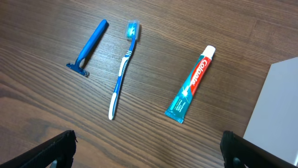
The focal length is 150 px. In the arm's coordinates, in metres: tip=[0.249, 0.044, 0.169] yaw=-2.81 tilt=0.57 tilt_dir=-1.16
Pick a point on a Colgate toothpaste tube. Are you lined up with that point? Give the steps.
Colgate toothpaste tube: pixel (192, 84)
Going straight down, the gripper lands at: (153, 114)
Gap right in the image: about 0.066 m
Gap up in the image: about 0.053 m
Image right, in the arm's axes = (cos(yaw), sin(yaw)) = (cos(-2.81), sin(-2.81)) = (-0.946, -0.326)
Image up, in the arm's axes = (-sin(yaw), cos(yaw)) = (0.326, -0.946)
Move = gap right * image right + gap up * image up = 0.066 * (-0.946, -0.326) + 0.053 * (0.326, -0.946) = (-0.045, -0.072) m
Target = tip + move = (0.249, 0.044) + (-0.045, -0.072) = (0.204, -0.028) m
Length of the move = sqrt((-0.045)^2 + (-0.072)^2) = 0.085 m
Lined up (within 0.02 m)? 0.085 >= 0.02, so no
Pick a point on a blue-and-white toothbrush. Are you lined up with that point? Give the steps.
Blue-and-white toothbrush: pixel (122, 70)
Going straight down, the gripper lands at: (153, 114)
Gap right in the image: about -0.056 m
Gap up in the image: about 0.081 m
Image right, in the arm's axes = (cos(yaw), sin(yaw)) = (cos(-2.81), sin(-2.81)) = (-0.946, -0.326)
Image up, in the arm's axes = (-sin(yaw), cos(yaw)) = (0.326, -0.946)
Move = gap right * image right + gap up * image up = -0.056 * (-0.946, -0.326) + 0.081 * (0.326, -0.946) = (0.079, -0.058) m
Target = tip + move = (0.249, 0.044) + (0.079, -0.058) = (0.328, -0.014) m
Length of the move = sqrt(0.079^2 + (-0.058)^2) = 0.098 m
Lined up (within 0.02 m)? 0.098 >= 0.02, so no
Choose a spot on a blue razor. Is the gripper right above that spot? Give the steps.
Blue razor: pixel (89, 45)
Going straight down, the gripper lands at: (153, 114)
Gap right in the image: about -0.116 m
Gap up in the image: about 0.124 m
Image right, in the arm's axes = (cos(yaw), sin(yaw)) = (cos(-2.81), sin(-2.81)) = (-0.946, -0.326)
Image up, in the arm's axes = (-sin(yaw), cos(yaw)) = (0.326, -0.946)
Move = gap right * image right + gap up * image up = -0.116 * (-0.946, -0.326) + 0.124 * (0.326, -0.946) = (0.150, -0.079) m
Target = tip + move = (0.249, 0.044) + (0.150, -0.079) = (0.399, -0.035) m
Length of the move = sqrt(0.150^2 + (-0.079)^2) = 0.170 m
Lined up (within 0.02 m)? 0.170 >= 0.02, so no
